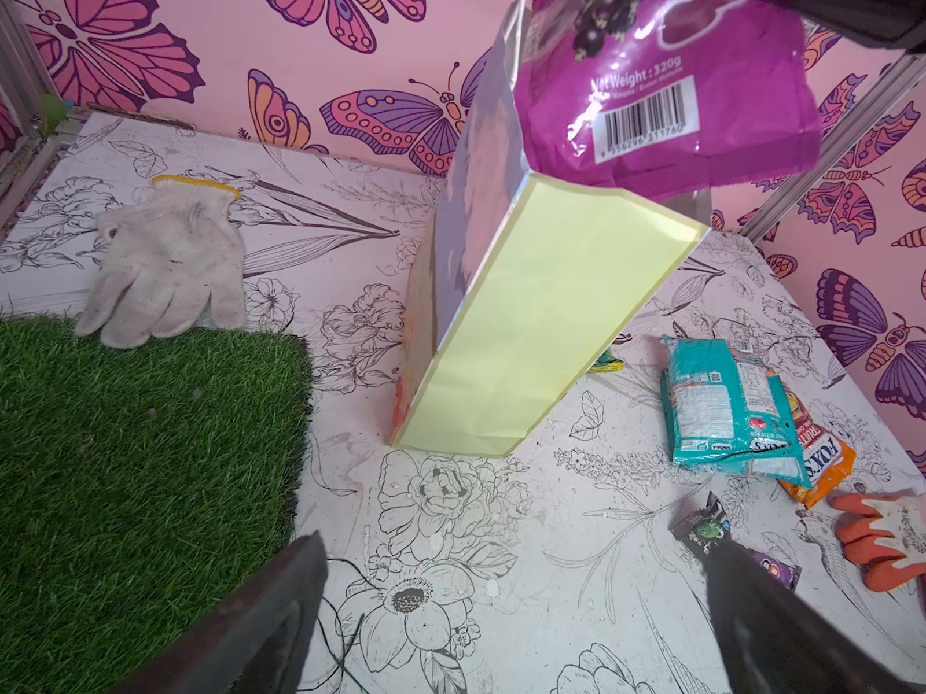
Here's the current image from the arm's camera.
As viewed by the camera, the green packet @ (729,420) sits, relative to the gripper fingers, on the right.
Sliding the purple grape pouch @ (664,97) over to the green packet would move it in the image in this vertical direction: down.
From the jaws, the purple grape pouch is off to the right as seen in the photo.
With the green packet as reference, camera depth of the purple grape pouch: closer.
